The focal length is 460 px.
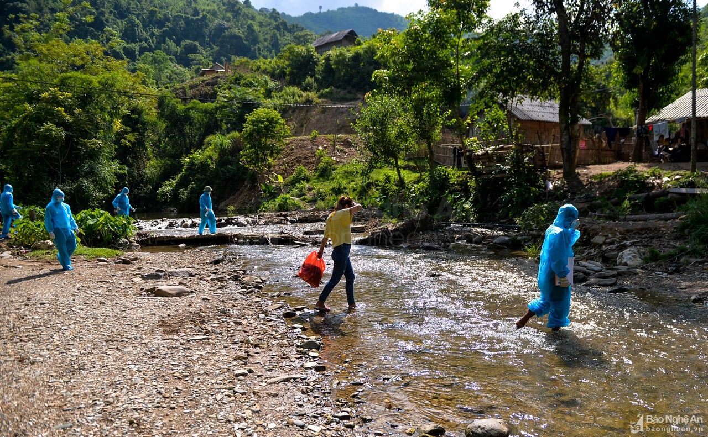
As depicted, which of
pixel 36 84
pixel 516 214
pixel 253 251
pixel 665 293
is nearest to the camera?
pixel 665 293

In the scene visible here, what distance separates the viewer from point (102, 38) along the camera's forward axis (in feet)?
238

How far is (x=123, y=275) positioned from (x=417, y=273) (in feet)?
22.9

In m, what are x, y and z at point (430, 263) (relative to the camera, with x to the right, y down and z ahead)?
(2.17, 1.27, 13.12)

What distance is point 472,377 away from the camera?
17.8 feet

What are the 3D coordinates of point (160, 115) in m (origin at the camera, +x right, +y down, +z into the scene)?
(-19.50, -10.40, 46.59)

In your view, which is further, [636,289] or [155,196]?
[155,196]

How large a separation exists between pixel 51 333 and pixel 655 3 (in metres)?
26.2

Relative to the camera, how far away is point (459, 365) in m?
5.78

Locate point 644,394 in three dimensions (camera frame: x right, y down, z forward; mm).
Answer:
(3043, 1845, 4859)

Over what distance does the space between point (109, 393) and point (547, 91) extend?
21094 mm

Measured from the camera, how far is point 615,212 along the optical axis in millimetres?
15086

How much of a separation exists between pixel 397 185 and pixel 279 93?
3304 centimetres

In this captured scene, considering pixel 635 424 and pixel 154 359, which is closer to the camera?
pixel 635 424

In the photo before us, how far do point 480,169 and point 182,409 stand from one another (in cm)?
1901

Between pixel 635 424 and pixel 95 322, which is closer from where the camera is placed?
pixel 635 424

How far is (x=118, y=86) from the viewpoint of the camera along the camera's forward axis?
1296 inches

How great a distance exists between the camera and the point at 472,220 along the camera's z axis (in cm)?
2059

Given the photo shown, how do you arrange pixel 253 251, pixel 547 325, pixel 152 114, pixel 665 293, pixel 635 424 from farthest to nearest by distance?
pixel 152 114
pixel 253 251
pixel 665 293
pixel 547 325
pixel 635 424

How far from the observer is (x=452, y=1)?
2136cm

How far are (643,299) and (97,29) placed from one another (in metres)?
92.6

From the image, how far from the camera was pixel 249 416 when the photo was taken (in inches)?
170

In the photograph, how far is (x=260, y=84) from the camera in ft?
186
